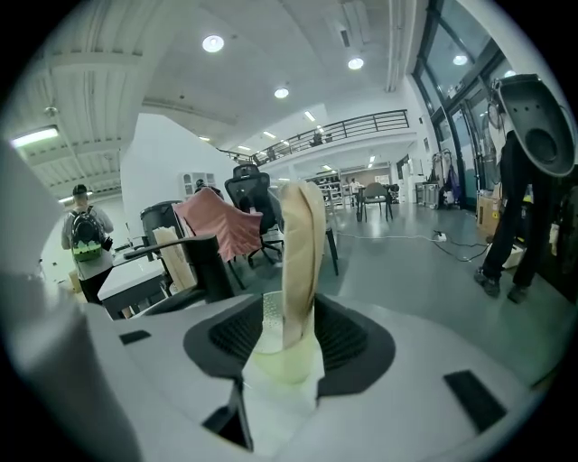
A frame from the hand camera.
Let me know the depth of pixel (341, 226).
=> 260 cm.
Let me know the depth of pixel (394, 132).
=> 346 cm.
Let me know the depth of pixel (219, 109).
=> 448 cm.
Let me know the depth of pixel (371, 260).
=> 119 cm.
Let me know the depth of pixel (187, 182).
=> 274 cm.
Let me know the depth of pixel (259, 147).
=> 767 cm.
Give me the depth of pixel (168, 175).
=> 235 cm.
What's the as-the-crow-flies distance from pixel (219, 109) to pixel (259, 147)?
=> 344 cm.
